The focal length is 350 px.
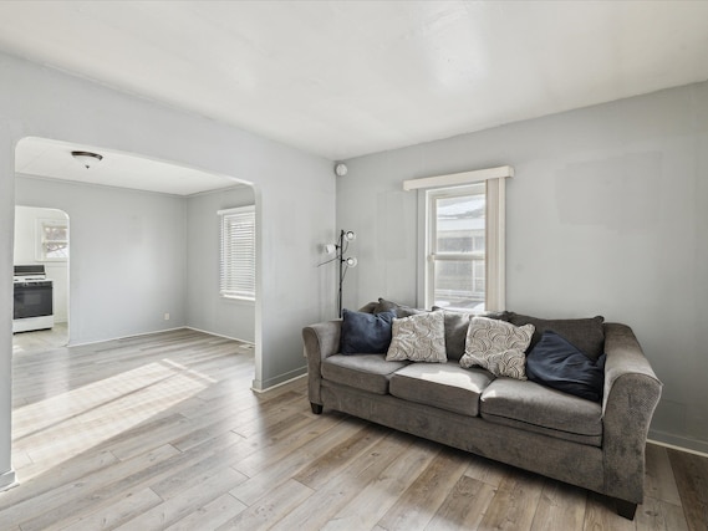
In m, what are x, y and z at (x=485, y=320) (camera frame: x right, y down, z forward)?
(1.11, 0.46, 3.00)

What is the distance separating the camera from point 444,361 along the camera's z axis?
302cm

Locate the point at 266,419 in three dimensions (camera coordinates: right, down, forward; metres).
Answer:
(-0.75, 1.32, 3.02)

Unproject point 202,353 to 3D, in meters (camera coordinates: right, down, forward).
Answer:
(-2.18, 1.27, 5.03)

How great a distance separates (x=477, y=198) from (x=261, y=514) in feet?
10.3

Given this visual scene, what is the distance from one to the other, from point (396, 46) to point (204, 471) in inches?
115

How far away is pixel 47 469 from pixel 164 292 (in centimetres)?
455

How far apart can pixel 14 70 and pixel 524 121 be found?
3.80m

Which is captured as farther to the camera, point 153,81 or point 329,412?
point 329,412

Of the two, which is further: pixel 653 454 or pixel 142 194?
pixel 142 194

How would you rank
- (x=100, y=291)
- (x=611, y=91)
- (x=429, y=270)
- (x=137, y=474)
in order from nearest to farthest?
(x=137, y=474), (x=611, y=91), (x=429, y=270), (x=100, y=291)

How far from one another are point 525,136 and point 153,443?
401cm

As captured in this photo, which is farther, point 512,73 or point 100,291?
point 100,291

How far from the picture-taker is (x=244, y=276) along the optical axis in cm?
580

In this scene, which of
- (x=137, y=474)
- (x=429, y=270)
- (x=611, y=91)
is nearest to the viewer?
(x=137, y=474)

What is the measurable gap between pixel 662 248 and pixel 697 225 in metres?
0.24

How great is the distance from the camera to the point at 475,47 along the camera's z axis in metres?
2.13

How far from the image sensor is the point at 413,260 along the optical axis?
394 cm

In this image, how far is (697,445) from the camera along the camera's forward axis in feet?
8.38

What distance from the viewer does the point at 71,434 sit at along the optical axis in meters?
2.73

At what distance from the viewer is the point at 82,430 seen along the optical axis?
2.80m

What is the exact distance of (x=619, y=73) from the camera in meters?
2.43

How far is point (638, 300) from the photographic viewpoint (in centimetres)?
277
